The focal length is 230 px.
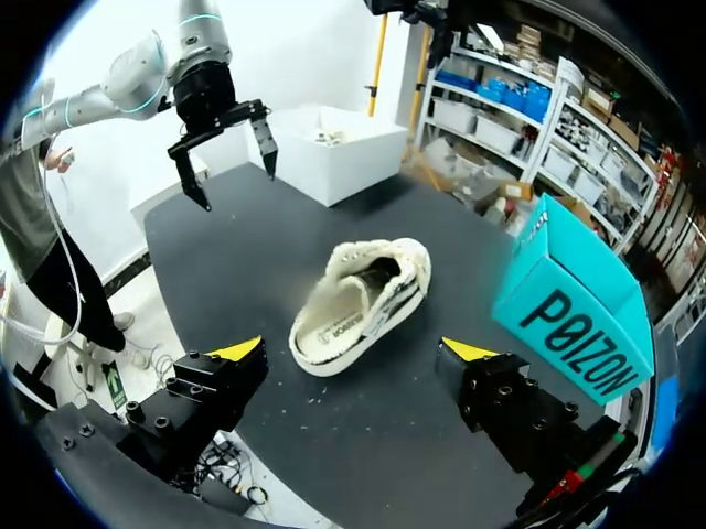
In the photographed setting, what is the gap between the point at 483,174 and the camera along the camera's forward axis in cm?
176.0

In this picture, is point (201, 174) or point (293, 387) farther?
point (201, 174)

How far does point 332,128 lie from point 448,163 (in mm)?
1935

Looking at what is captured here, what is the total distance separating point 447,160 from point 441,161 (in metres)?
0.066

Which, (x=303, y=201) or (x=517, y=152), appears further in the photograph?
(x=517, y=152)

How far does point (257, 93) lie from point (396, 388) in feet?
5.631

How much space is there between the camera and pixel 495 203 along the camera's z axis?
162.7 centimetres

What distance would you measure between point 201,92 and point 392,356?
0.398 m

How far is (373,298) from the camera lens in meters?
0.278

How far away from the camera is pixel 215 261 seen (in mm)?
367

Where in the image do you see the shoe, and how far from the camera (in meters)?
[362,303], 0.270 meters

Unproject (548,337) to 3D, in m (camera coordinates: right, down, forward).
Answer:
(0.316, 0.124, 0.267)

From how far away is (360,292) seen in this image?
281mm

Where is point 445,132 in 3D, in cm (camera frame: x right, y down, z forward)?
(98.1, -140.9, 212.9)

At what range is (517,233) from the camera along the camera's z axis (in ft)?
4.743

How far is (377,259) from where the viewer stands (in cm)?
30.8

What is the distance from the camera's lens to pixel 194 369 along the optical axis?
0.197 ft

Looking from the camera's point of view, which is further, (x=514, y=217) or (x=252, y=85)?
(x=514, y=217)
